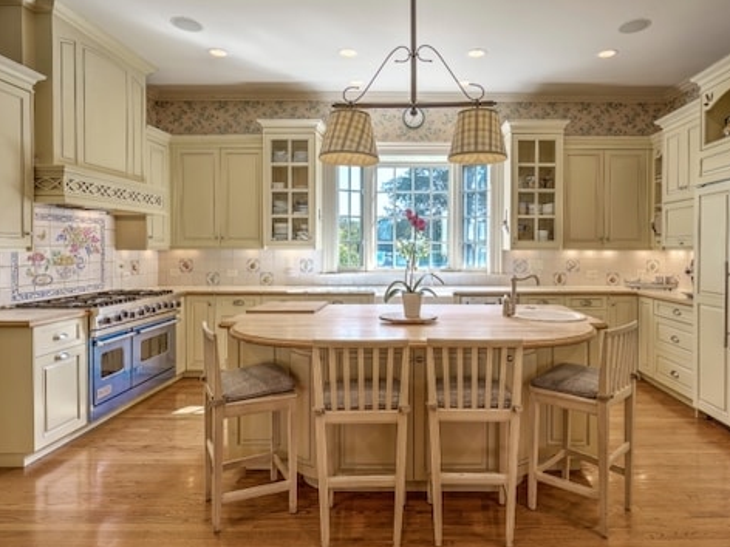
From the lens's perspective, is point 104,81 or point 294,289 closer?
point 104,81

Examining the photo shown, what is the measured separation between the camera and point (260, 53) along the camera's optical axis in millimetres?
4537

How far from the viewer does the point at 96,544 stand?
230 cm

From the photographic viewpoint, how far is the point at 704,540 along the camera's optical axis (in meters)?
2.13

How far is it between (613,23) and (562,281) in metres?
2.61

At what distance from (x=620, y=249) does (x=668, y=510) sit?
335 cm

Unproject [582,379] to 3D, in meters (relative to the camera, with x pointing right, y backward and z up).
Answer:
(1.02, -2.36, -0.50)

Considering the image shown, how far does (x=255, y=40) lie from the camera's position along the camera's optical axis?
4.27 m

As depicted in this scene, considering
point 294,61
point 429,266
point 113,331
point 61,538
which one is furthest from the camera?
point 429,266

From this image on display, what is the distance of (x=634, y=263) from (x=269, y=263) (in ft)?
12.8

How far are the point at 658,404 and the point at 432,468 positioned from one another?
114 inches

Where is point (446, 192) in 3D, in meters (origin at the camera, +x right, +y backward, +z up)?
(0.90, -5.68, 0.88)

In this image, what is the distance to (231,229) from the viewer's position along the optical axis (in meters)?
5.47

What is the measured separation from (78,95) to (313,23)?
5.65ft

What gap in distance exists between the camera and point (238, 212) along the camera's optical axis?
5449 millimetres

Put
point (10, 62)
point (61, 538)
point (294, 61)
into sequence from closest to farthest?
1. point (61, 538)
2. point (10, 62)
3. point (294, 61)

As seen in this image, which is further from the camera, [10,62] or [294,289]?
[294,289]

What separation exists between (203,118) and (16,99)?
2411 millimetres

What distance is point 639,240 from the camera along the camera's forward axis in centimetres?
512

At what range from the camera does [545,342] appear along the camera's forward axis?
2.26 m

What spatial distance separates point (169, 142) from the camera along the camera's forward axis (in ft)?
17.8

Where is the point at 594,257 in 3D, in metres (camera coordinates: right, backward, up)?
(2.47, -5.43, 0.17)

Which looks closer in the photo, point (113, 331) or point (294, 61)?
point (113, 331)
